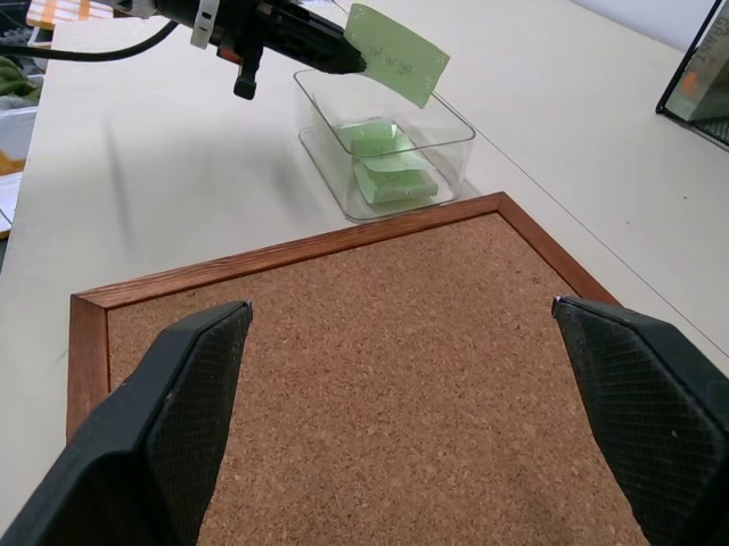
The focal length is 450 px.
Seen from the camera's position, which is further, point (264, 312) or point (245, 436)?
point (264, 312)

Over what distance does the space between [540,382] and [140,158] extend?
33.6 cm

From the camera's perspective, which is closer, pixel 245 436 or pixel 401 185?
pixel 245 436

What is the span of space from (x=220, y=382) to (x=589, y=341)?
0.07 meters

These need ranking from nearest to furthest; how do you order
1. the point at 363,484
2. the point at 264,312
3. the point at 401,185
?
1. the point at 363,484
2. the point at 264,312
3. the point at 401,185

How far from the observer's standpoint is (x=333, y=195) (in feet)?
1.11

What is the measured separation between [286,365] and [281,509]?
67 mm

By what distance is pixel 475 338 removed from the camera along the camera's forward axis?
240 mm

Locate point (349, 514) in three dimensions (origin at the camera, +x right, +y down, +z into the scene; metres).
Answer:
(-0.004, 0.095, 0.177)

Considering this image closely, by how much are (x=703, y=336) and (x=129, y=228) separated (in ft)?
1.22

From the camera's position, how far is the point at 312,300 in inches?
9.99

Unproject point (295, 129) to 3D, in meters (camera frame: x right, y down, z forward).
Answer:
(-0.057, -0.134, 0.404)

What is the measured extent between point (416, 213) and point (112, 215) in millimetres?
213

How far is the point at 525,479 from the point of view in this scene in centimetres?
18.9

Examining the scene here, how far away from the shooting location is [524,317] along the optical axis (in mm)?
252

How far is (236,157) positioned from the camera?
36.7cm

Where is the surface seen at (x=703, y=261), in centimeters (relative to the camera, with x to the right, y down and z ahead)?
(24.4, -1.1, 31.2)

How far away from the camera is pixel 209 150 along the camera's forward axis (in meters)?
0.37

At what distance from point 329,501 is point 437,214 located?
19.9 cm

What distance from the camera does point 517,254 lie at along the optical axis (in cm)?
29.0

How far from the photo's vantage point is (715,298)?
0.944 feet

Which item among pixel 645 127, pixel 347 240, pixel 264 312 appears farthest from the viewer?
pixel 645 127

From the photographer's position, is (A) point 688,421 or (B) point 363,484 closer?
(A) point 688,421
